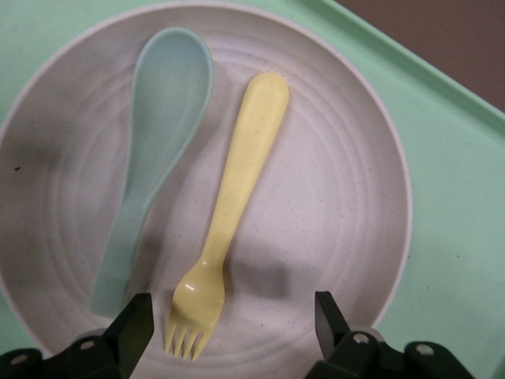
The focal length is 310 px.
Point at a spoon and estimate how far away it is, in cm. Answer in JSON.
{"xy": [151, 151], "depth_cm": 15.0}
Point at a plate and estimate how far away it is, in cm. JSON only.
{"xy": [331, 205], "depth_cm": 16.9}
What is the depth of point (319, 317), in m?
0.14
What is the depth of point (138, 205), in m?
0.15
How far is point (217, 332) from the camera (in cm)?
16.9
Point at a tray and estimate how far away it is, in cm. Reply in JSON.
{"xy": [450, 190], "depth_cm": 17.5}
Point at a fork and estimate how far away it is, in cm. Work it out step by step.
Location: (230, 201)
Endpoints: (180, 355), (273, 74)
Size in pixels = sqrt((273 - 180)^2 + (355 - 74)^2) = 296 px
Physical size ≈ 15.7 cm
Distance from the camera = focal length * physical size / size in pixels = 310 * 15.7 / 296 = 16.4 cm
